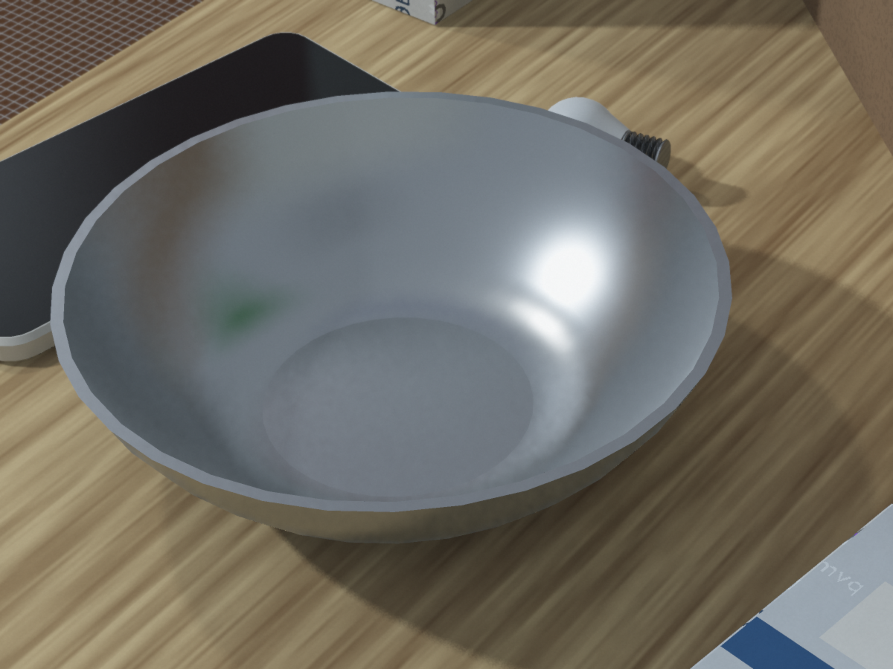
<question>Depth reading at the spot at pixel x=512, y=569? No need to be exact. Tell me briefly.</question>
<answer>Its depth is about 462 millimeters.</answer>
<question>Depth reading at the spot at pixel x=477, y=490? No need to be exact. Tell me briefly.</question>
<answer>Its depth is about 475 millimeters.</answer>
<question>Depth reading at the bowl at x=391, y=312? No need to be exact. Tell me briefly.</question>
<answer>Its depth is about 528 millimeters.</answer>
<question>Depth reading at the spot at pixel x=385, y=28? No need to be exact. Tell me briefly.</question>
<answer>Its depth is about 648 millimeters.</answer>
